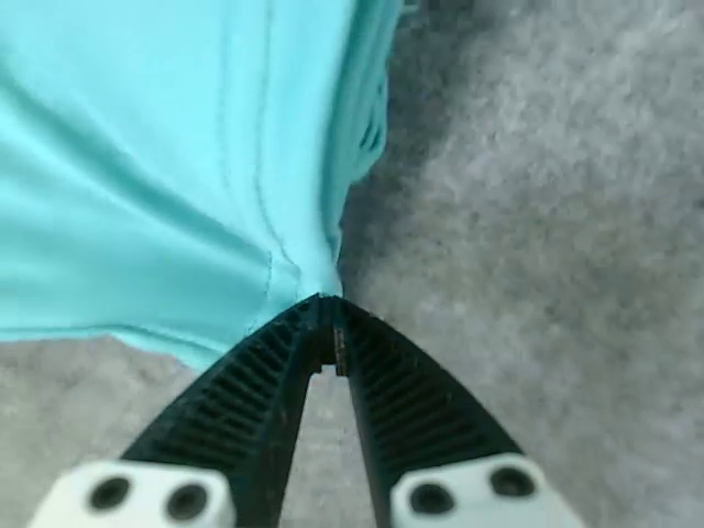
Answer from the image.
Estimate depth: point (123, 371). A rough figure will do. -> 15 cm from the camera.
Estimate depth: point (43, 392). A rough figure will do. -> 16 cm from the camera.
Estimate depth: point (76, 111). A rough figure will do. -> 11 cm from the camera.
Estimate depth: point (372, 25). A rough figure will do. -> 10 cm from the camera.
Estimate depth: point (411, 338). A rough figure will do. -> 14 cm from the camera.
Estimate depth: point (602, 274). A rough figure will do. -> 12 cm from the camera.
